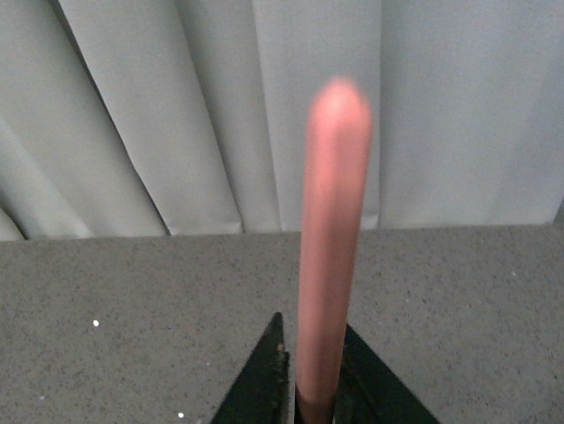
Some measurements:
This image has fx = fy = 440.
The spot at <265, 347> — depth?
8.3 cm
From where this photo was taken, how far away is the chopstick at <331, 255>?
6.7 cm
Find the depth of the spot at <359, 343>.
8.5 cm
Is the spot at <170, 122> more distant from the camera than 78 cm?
no
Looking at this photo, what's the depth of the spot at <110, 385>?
36.1 cm
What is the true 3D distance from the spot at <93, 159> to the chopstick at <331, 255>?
37.5 cm
